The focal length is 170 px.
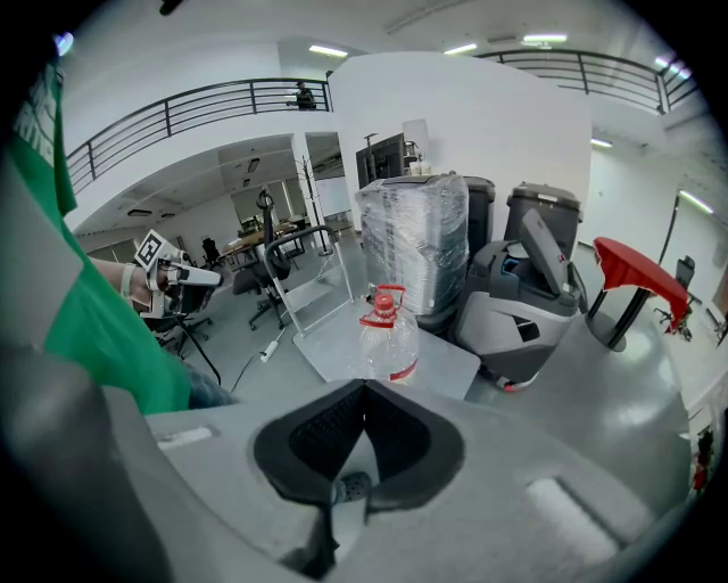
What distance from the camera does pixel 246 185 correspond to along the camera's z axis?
4.87 metres

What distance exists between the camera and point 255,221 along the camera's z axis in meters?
5.99

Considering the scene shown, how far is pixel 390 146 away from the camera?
189.3 cm

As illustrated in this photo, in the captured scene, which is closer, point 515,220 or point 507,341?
point 507,341

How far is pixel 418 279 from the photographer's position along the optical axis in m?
1.03

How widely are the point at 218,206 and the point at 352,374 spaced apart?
716.6 centimetres

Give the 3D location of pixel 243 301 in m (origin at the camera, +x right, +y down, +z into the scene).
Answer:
(-1.720, 0.106, 2.189)

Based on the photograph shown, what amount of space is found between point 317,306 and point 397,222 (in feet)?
4.04

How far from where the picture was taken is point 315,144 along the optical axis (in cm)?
355.6

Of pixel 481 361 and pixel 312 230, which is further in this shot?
pixel 312 230

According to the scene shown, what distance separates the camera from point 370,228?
1143 millimetres

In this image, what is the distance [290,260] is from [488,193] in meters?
3.24

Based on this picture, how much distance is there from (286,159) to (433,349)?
626.5 centimetres

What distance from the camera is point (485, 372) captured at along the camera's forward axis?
35.34 inches

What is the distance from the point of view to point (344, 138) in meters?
2.79

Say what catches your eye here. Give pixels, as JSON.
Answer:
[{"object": "film-wrapped load", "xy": [411, 239]}]

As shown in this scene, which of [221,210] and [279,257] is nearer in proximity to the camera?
[279,257]

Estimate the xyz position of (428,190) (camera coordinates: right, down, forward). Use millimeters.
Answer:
(326, -522, 768)
